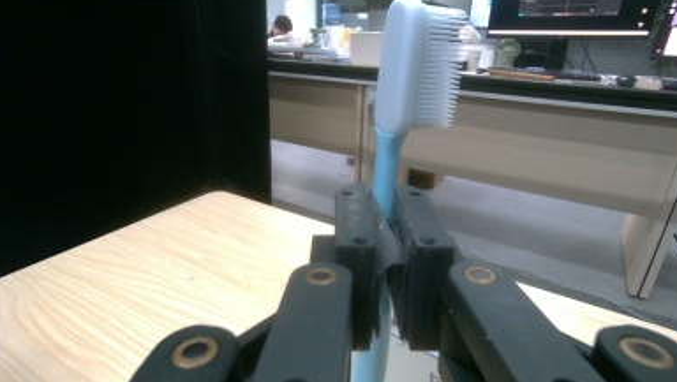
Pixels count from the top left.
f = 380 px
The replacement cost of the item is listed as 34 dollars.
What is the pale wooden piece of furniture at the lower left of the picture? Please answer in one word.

Table

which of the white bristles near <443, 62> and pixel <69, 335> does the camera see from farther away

Pixel <69, 335>.

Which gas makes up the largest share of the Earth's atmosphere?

Nitrogen makes up the largest share of the Earth's atmosphere.

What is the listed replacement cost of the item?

The listed replacement cost is 34 dollars.

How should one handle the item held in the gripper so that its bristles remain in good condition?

It should be held by its handle, without pressing or bending the bristles.

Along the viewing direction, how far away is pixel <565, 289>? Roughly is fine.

Around 5 ft.

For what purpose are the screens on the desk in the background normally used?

Displaying computer output

